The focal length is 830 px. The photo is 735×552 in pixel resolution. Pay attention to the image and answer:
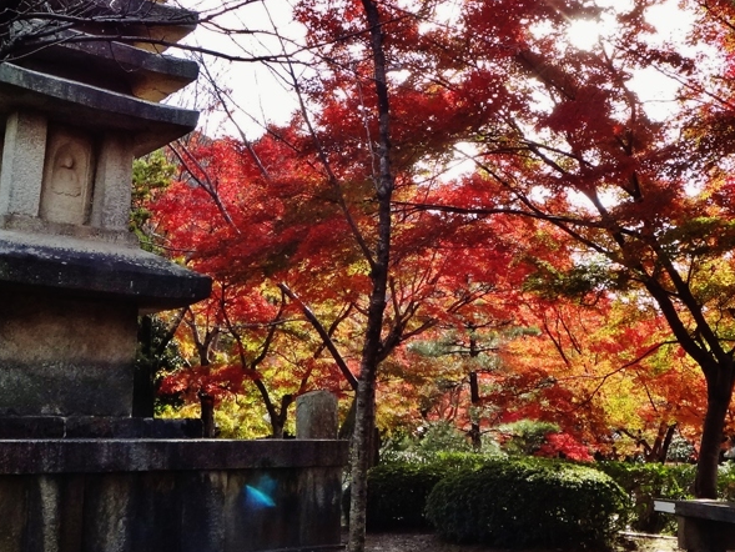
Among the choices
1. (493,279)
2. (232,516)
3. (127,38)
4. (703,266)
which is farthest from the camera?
(493,279)

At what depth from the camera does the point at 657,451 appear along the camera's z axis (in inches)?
851

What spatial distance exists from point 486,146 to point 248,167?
4.37m

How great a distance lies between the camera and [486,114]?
9.35 meters

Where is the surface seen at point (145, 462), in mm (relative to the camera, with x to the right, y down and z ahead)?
(-2041, 1726, 8241)

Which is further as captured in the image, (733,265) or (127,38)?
(733,265)

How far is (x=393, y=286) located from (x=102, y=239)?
6.02 meters

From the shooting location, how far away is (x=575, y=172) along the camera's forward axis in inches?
375

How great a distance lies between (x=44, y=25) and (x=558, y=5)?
687 centimetres

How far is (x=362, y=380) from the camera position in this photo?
20.2 feet

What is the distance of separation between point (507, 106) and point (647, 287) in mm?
2934

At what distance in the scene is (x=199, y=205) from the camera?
47.6 ft

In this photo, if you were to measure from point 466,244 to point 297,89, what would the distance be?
6.19 meters

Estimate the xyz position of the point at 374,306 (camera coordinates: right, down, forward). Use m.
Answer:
(0.07, 0.22, 6.20)

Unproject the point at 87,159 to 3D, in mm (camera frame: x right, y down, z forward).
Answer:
(-3175, -1359, 9945)

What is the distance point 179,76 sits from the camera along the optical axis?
1013 centimetres

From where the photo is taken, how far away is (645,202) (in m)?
8.78

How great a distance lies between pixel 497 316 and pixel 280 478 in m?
7.52

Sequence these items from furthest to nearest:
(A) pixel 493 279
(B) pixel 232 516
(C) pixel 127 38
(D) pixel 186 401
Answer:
1. (D) pixel 186 401
2. (A) pixel 493 279
3. (B) pixel 232 516
4. (C) pixel 127 38

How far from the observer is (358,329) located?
16.5 metres

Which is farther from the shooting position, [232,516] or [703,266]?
[703,266]

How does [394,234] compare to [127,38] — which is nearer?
[127,38]

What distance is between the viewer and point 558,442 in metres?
16.0
